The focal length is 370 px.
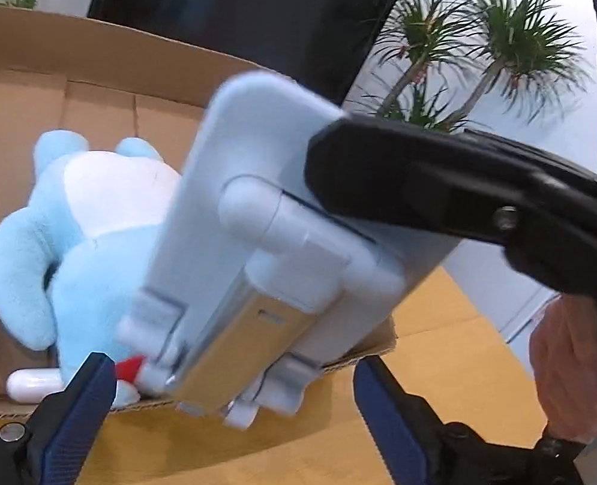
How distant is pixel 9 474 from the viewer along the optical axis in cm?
4.9

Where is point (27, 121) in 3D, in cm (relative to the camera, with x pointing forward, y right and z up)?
(27.2, -24.9, 11.9)

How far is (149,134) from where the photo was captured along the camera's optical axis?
1.167 feet

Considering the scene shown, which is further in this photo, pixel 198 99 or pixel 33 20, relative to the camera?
pixel 198 99

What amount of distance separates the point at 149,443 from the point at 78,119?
30.6cm

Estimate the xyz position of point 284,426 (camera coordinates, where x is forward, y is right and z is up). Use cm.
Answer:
(29.0, -0.7, -15.5)

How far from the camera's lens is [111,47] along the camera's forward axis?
0.32 metres

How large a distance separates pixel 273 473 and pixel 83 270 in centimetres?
20.7

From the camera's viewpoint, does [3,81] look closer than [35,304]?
No

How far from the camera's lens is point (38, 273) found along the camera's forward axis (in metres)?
0.17

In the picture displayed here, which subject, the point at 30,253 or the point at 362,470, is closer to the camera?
the point at 30,253

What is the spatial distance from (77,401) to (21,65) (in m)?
0.39

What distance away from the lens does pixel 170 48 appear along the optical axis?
346mm

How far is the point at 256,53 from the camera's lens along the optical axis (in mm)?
1183

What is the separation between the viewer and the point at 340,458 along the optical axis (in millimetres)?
291

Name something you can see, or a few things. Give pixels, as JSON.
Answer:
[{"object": "pale grey folding stand", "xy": [268, 238]}]

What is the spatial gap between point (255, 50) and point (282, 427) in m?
1.21

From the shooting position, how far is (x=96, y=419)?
0.291ft
